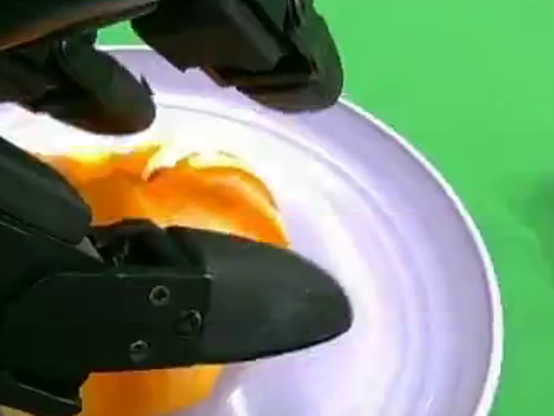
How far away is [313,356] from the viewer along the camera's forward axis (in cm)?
19.6

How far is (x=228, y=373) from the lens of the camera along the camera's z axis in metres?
0.187

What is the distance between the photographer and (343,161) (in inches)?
9.97

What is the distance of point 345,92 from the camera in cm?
30.8

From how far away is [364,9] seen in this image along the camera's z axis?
376 millimetres

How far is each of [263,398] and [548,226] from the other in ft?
0.473

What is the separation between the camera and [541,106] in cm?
33.3

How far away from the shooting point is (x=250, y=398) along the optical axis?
18.2 cm

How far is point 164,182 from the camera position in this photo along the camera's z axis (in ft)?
0.601

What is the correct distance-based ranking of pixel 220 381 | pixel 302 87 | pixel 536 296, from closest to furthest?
pixel 302 87 → pixel 220 381 → pixel 536 296

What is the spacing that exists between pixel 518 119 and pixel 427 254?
127 mm

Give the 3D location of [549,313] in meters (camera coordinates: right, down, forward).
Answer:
(0.091, 0.035, 0.234)

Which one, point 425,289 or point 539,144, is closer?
point 425,289

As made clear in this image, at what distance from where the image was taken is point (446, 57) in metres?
0.351

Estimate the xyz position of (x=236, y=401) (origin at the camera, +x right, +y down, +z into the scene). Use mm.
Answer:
(-11, 52, 181)

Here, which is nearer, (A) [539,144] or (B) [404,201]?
(B) [404,201]

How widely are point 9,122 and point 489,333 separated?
6.82 inches

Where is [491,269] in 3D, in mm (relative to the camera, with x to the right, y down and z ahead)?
(63, 18, 204)

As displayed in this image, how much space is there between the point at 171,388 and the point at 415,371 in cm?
7.2

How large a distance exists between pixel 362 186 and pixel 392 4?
184mm

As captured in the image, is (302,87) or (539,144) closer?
(302,87)

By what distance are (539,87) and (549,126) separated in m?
0.035

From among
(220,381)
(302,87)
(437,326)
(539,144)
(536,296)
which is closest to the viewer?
(302,87)
